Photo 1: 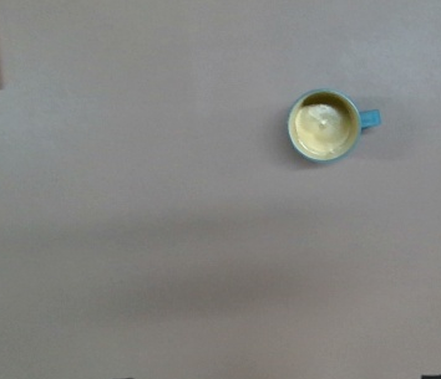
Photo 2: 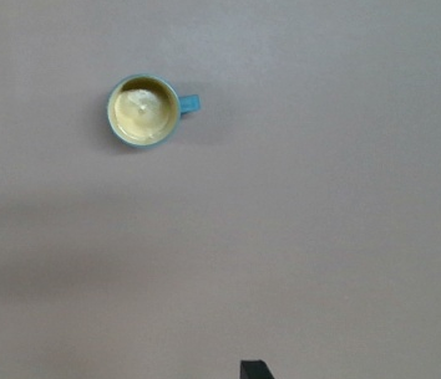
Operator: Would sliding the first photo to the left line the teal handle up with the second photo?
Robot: yes
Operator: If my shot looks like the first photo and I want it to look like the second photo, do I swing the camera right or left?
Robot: right
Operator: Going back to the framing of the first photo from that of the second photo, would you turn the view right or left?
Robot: left
